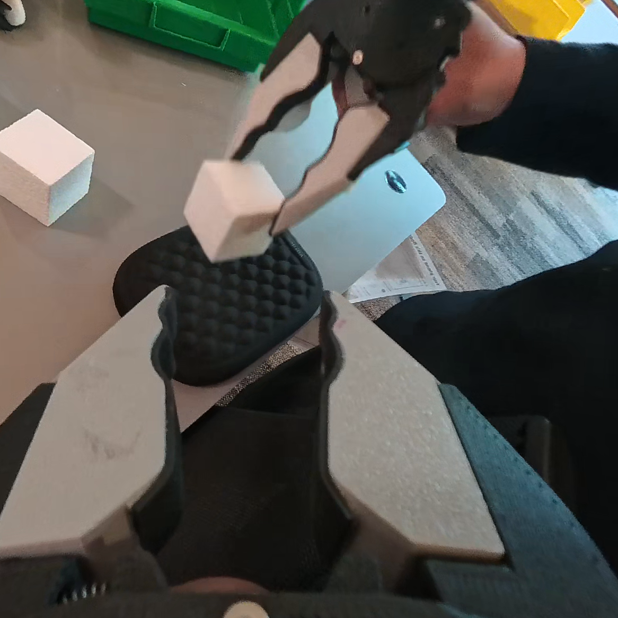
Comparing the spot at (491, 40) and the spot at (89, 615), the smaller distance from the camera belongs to the spot at (89, 615).
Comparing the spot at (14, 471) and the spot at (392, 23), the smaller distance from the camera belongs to the spot at (14, 471).
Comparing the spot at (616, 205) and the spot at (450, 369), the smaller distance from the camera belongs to the spot at (450, 369).
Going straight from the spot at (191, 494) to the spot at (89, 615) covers 240 millimetres.
